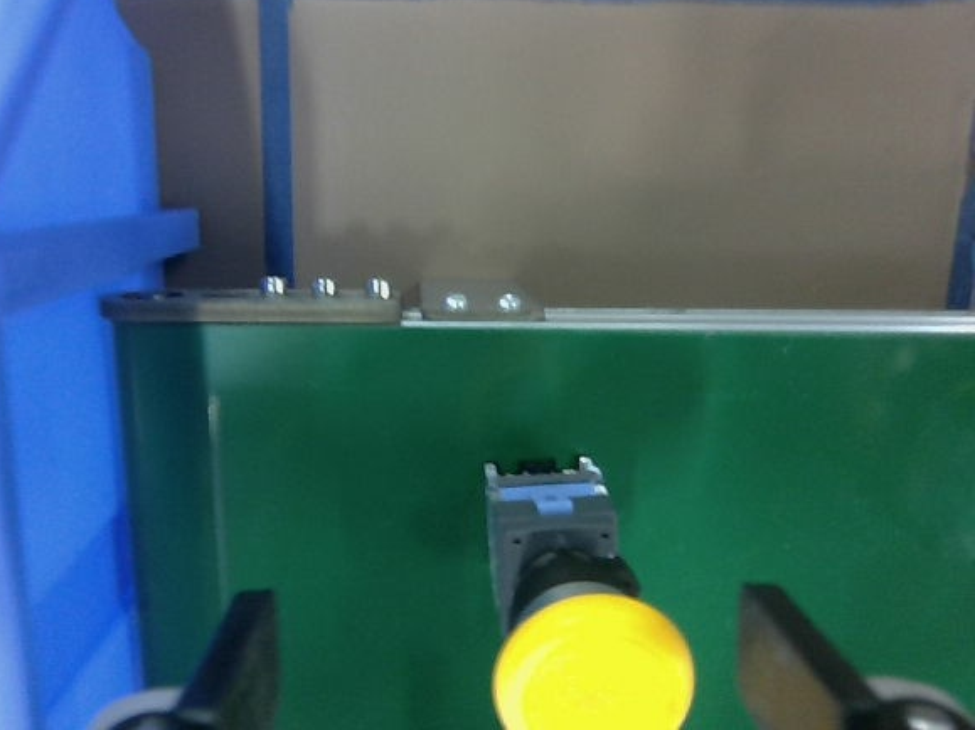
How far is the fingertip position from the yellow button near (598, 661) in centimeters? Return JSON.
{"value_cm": 2.2}
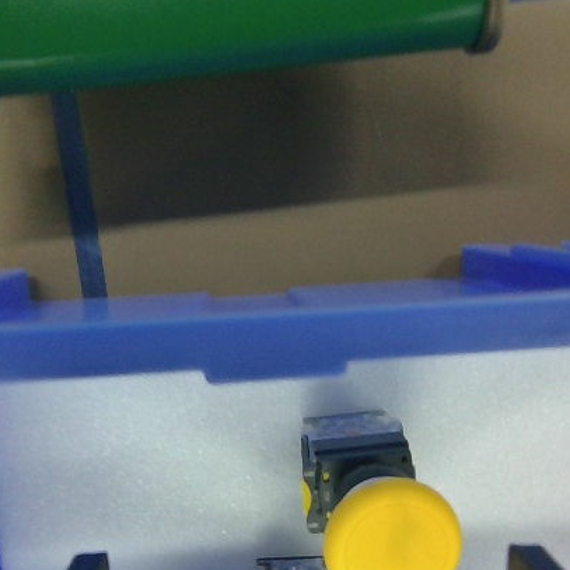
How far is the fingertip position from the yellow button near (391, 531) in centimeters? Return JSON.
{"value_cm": 3.7}
